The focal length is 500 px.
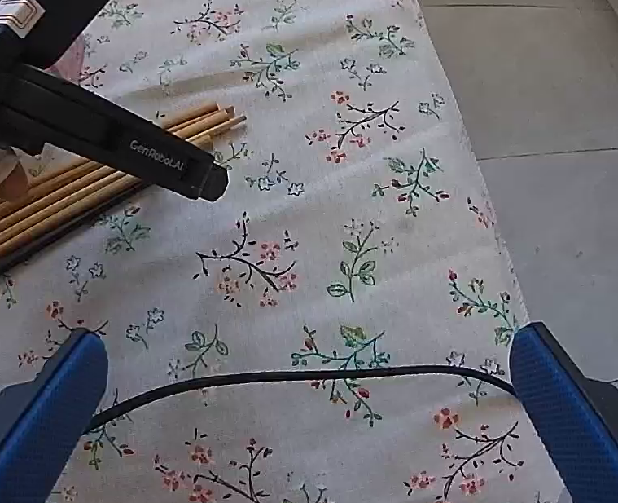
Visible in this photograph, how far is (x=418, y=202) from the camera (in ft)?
0.908

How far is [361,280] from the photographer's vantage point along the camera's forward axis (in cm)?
26.4

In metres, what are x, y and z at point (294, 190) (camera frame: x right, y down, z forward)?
(-0.008, -0.035, 0.287)

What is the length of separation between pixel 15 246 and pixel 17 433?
246 mm

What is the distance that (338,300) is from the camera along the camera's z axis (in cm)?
26.0

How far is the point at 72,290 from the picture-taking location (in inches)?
10.61

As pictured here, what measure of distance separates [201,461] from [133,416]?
4.2cm

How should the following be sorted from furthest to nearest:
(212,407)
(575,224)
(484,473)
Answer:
(575,224), (212,407), (484,473)

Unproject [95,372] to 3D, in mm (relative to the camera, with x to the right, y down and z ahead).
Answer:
(-49, 29, 106)

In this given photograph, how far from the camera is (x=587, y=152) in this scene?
58.9 cm

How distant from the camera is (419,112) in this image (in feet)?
0.988

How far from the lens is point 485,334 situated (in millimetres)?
245

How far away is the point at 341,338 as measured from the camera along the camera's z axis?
9.88 inches

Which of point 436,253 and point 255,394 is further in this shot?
point 436,253

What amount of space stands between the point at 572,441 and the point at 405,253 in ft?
0.616

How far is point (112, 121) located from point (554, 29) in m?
0.772

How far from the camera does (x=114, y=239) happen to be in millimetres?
281

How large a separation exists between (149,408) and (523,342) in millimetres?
195

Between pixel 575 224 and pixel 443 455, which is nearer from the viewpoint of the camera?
pixel 443 455

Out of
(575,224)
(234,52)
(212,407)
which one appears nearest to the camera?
(212,407)

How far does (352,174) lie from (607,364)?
404mm

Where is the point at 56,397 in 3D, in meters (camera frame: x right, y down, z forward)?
(-0.050, 0.030, 0.089)

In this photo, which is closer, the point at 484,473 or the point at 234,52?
the point at 484,473
